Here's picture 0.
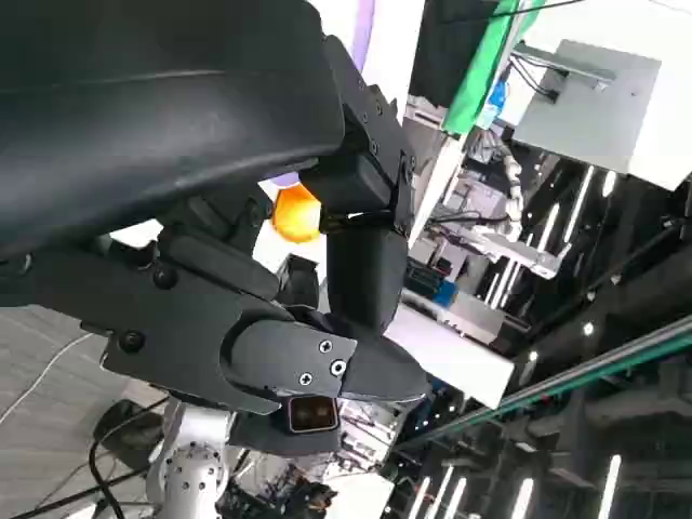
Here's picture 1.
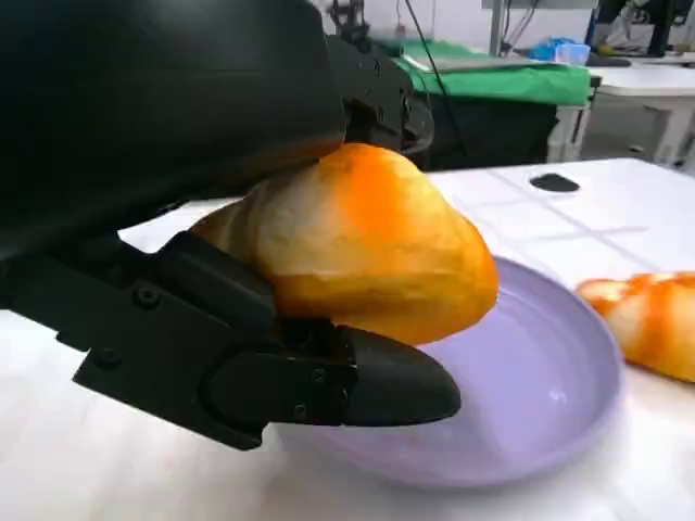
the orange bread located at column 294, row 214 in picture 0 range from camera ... 0.44 m
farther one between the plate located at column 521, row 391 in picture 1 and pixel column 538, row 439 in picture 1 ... The plate located at column 521, row 391 in picture 1
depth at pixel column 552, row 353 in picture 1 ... 0.25 m
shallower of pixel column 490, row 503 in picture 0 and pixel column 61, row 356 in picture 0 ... Pixel column 61, row 356 in picture 0
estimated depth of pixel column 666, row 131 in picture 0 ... 2.11 m
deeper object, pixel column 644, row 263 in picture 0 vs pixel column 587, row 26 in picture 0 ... Pixel column 644, row 263 in picture 0
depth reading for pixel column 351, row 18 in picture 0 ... 0.39 m
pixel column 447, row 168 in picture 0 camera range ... 1.62 m
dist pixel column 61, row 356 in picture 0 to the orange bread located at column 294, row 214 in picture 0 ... 1.23 m
